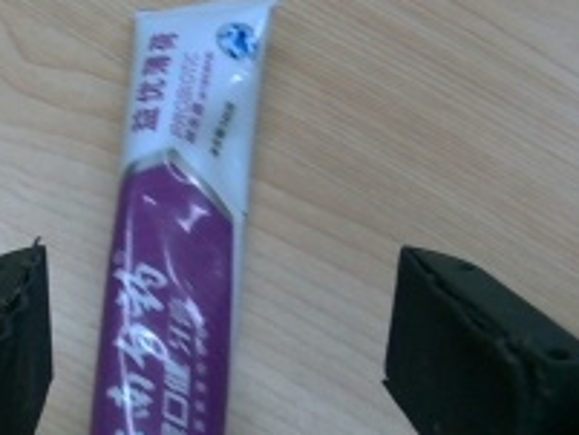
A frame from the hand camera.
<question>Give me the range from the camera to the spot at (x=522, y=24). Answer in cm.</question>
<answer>About 24.1 cm.</answer>
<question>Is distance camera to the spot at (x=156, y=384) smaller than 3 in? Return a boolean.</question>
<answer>False</answer>
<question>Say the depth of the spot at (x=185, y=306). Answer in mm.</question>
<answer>About 150 mm.</answer>
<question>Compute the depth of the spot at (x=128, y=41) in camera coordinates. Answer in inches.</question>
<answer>About 7.9 in.</answer>
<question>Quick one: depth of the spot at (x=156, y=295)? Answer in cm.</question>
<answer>About 14.8 cm.</answer>
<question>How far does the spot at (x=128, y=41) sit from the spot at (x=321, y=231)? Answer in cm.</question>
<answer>About 8.7 cm.</answer>
